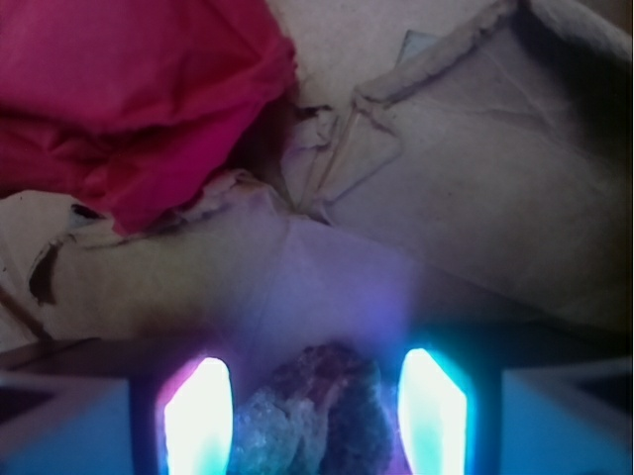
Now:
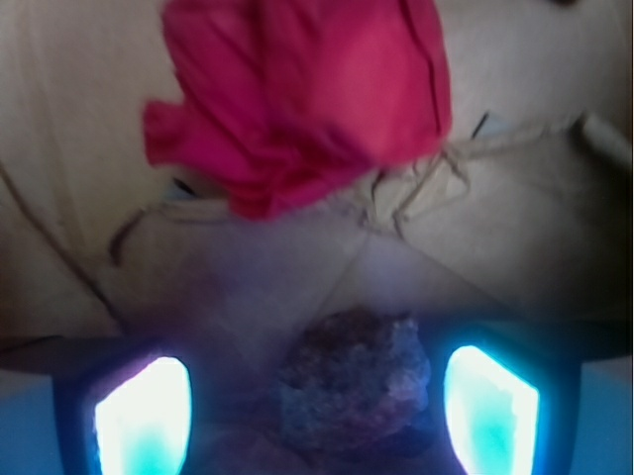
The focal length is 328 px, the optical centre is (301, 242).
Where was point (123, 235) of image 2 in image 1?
[50, 272]
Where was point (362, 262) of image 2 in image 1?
[291, 262]
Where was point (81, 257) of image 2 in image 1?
[27, 300]
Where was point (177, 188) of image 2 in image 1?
[76, 214]
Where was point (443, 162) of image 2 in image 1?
[357, 116]
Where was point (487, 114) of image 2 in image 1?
[409, 32]
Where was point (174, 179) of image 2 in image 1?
[73, 206]
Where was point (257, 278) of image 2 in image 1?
[181, 298]
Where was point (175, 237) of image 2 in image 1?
[94, 267]
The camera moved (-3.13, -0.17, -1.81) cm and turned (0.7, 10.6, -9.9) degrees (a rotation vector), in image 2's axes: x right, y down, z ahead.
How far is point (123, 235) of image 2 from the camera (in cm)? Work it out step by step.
Same point in image 1: (50, 272)
Lens distortion: too large to triangulate
Depth ≈ 8.5 cm
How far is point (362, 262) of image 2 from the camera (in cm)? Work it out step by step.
Same point in image 1: (291, 262)
Lens distortion: small
With the camera's turn undone = (291, 262) rotated by (-0.7, -10.6, 9.9) degrees = (226, 259)
Parallax in x = 226 - 362 = -136 px
Pixels from centre = 226 - 301 = -75 px
Depth = (focal length · move right - pixels from centre · move ahead) / parallax = (328 · (-3.13) - (-75) · (-1.81)) / (-136) = (-1026.64 - 135.75) / (-136) = -1162.39 / (-136) = 8.5 cm
